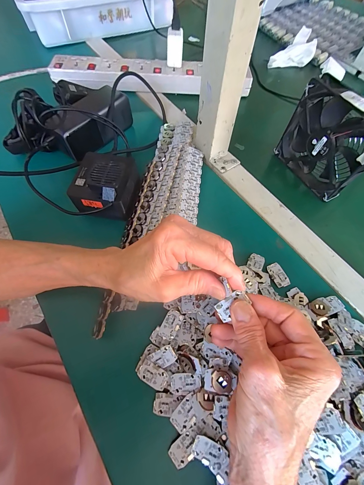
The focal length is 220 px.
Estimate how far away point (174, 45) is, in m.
0.387
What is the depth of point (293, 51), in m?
0.463
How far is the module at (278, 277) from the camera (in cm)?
26.5
